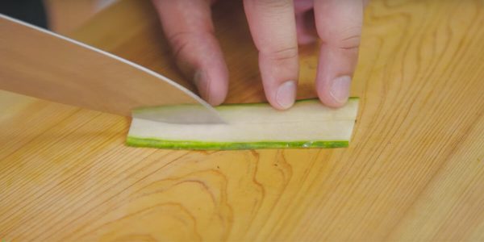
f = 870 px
What is the true 3D distance from the cucumber slice at (251, 127) to the spot at pixel (388, 72)?
3 inches

Guess how far the cucumber slice at (251, 127) is from the lens.
A: 32 inches
B: 16 inches
B

Checking: how far is the spot at pixel (175, 68) from my camera right now?
A: 17 inches
B: 11 inches
A

